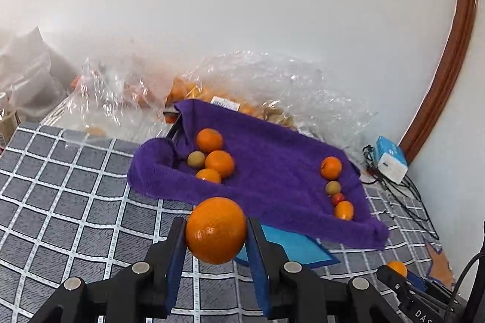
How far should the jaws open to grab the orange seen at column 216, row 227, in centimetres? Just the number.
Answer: 2.9
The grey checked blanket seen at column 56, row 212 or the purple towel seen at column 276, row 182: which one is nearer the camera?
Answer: grey checked blanket
